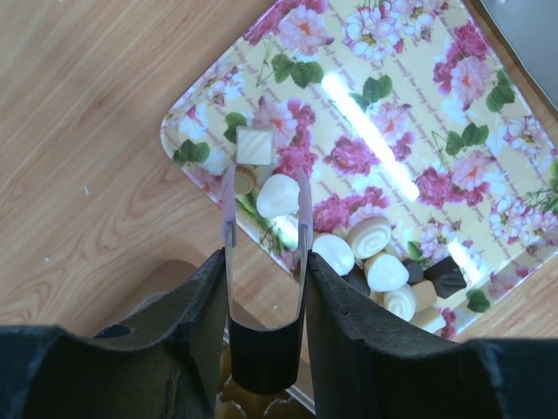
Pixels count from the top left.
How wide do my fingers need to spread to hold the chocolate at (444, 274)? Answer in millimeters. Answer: The chocolate at (444, 274) measures 24 mm across.
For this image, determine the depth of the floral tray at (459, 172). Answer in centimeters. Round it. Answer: The range from the camera to the floral tray at (459, 172) is 30 cm.
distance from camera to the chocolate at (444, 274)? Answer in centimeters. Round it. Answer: The camera sees the chocolate at (444, 274) at a depth of 31 cm.
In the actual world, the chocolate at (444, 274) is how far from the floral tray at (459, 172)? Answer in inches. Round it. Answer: The straight-line distance between the chocolate at (444, 274) and the floral tray at (459, 172) is 3 in.
